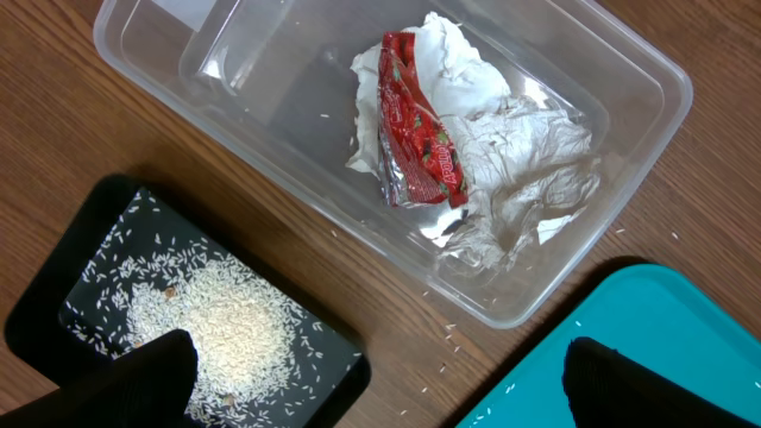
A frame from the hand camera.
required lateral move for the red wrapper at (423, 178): Right
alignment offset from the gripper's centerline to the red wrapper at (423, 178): Right: 0.03 meters; down: 0.03 meters
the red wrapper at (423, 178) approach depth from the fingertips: 0.19 meters
